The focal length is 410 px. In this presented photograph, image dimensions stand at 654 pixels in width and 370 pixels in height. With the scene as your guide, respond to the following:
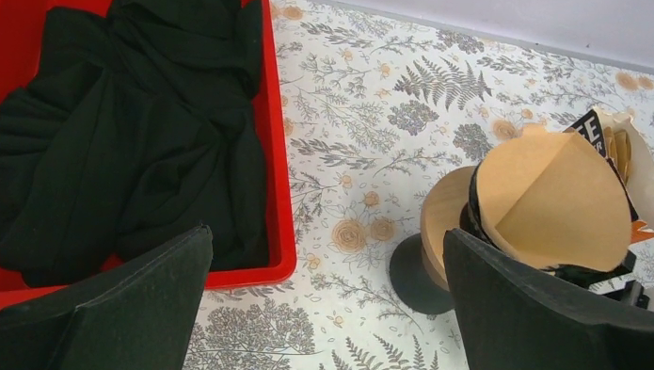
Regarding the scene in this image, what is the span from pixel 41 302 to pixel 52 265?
322 millimetres

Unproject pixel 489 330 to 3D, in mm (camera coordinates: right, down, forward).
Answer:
(43, 39, 107)

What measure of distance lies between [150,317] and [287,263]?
0.256 metres

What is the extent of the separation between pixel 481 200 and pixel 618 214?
0.287 feet

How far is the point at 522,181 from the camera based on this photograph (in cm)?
29.7

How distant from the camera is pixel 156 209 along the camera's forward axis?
0.356m

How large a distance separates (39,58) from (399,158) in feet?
1.441

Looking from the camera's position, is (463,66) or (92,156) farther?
(463,66)

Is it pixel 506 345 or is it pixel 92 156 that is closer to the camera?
pixel 506 345

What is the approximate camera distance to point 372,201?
0.484 metres

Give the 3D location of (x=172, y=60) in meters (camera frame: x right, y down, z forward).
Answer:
(-0.174, -0.140, 0.458)

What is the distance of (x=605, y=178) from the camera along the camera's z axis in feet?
0.873

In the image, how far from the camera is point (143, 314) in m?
0.098

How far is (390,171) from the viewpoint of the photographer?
50.7cm

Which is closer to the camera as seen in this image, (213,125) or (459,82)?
(213,125)

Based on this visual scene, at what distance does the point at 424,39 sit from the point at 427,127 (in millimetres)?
167

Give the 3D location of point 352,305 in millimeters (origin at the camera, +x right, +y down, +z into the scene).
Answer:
(27, 127, 427)

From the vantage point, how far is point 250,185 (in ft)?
1.332

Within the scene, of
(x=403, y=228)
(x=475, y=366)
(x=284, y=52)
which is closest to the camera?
(x=475, y=366)

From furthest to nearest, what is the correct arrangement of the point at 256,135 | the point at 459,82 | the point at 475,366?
the point at 459,82, the point at 256,135, the point at 475,366

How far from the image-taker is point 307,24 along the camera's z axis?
59.2 cm

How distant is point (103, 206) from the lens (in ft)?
1.163

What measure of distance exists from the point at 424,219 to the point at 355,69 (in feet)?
1.035
